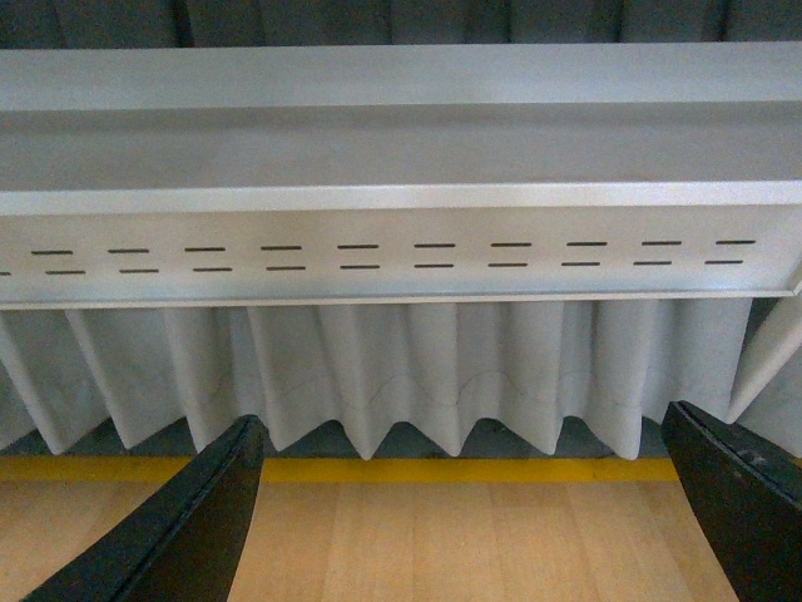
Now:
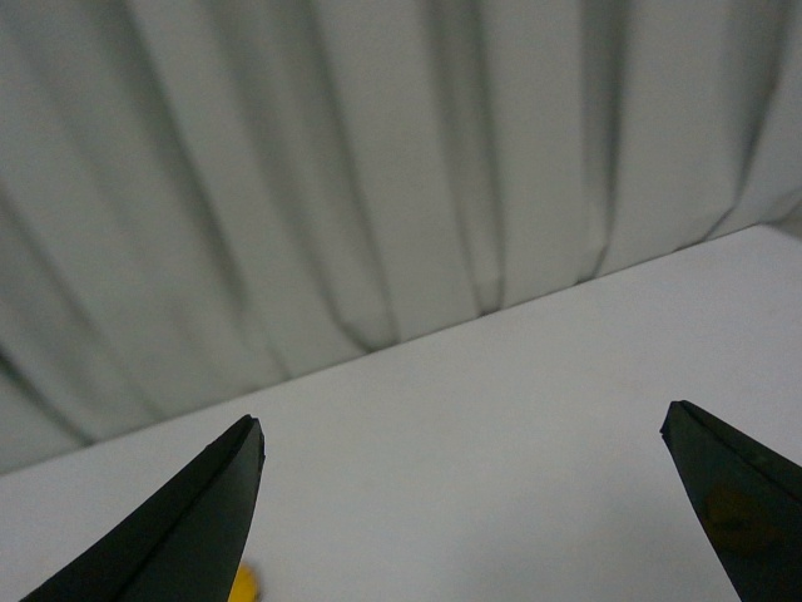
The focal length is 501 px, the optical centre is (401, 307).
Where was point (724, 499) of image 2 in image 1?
on the gripper
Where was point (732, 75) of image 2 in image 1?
out of view
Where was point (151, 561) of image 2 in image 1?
on the gripper
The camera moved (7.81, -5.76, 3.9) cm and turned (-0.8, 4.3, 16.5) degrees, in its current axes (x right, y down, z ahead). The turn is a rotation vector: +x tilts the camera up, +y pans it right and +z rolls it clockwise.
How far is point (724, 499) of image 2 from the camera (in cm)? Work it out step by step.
Match in image 1: it moves with the camera, so can't triangulate
Depth by eye ≈ 8.2 cm
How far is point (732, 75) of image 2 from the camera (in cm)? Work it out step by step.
Match in image 1: out of view, so can't triangulate
Depth by eye ≈ 46.6 cm
